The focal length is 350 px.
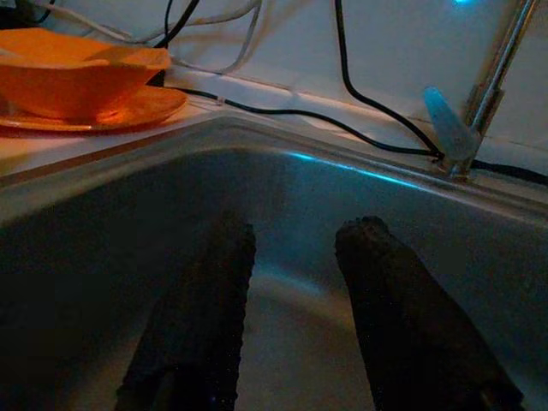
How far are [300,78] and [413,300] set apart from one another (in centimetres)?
41.7

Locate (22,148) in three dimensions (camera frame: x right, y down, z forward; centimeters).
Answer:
(-19.4, -4.2, 26.5)

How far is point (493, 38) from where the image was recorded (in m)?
0.341

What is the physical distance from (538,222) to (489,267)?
57mm

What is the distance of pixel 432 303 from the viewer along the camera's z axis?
63 millimetres

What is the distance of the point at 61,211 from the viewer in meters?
0.218

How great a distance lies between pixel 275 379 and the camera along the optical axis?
1.042ft

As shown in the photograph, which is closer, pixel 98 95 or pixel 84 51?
pixel 98 95

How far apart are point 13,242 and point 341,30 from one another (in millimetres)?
326

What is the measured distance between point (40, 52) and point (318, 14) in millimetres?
317

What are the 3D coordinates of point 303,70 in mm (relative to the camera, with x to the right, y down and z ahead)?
(38, -168, 435)

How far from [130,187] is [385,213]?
241 mm

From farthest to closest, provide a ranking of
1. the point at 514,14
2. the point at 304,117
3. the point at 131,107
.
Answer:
the point at 304,117 > the point at 131,107 > the point at 514,14

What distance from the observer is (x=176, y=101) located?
1.244 ft

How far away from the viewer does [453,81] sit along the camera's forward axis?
1.206 ft

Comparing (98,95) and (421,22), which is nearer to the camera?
(98,95)

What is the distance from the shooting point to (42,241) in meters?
0.207

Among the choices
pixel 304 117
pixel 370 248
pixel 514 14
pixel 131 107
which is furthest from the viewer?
pixel 304 117

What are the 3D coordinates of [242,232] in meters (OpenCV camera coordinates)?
(-0.008, 0.008, 0.087)

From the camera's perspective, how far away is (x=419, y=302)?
64mm

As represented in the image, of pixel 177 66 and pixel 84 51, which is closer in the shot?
pixel 84 51

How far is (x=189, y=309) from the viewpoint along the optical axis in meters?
0.062

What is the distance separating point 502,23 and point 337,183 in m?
0.222
